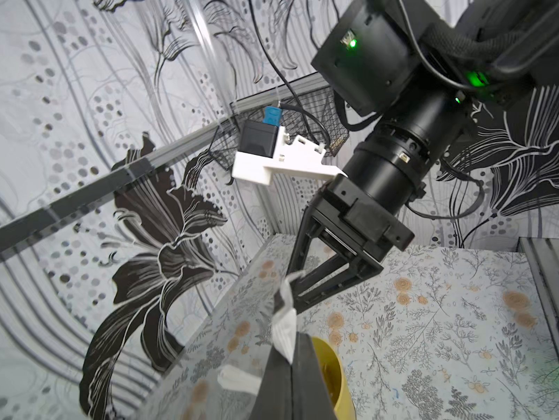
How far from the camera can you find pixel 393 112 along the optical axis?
0.183 metres

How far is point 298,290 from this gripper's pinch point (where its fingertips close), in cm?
10.2

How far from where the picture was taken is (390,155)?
17.3cm

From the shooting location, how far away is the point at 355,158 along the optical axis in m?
0.193

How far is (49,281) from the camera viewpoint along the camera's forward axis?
44.0cm

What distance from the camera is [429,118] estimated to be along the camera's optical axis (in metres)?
0.169

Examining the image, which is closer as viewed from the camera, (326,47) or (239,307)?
(326,47)

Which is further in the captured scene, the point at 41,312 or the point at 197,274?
the point at 197,274

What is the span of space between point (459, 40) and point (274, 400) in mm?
202

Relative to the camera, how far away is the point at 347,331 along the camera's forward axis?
509 mm

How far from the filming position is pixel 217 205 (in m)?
0.741

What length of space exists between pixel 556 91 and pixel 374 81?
511 mm

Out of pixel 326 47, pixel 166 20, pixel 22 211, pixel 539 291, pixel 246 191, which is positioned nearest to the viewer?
pixel 326 47

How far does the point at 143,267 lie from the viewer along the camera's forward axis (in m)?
0.570

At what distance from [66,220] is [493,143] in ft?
2.852

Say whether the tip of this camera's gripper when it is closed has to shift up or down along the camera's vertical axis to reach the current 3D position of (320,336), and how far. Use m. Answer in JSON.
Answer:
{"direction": "down", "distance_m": 0.211}

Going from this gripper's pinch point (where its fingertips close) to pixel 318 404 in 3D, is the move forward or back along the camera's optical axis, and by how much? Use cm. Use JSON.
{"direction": "back", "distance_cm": 3.5}

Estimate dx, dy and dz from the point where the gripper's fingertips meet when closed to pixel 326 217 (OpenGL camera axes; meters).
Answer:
(0.029, 0.046, -0.071)

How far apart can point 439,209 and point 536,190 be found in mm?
186

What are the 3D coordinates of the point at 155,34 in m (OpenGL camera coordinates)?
(-0.296, 0.392, -0.579)

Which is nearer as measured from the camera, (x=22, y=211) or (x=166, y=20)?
(x=22, y=211)

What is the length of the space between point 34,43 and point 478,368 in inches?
35.78

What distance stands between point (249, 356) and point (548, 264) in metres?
0.675

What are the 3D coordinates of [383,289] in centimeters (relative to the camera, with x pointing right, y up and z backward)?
(25.3, -18.1, -56.4)

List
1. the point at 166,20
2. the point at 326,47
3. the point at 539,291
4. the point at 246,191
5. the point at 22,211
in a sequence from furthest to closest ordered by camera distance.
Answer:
the point at 246,191, the point at 166,20, the point at 539,291, the point at 22,211, the point at 326,47

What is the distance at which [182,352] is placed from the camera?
62.1cm

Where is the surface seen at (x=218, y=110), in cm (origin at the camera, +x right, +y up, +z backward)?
(-18.5, 28.3, -73.3)
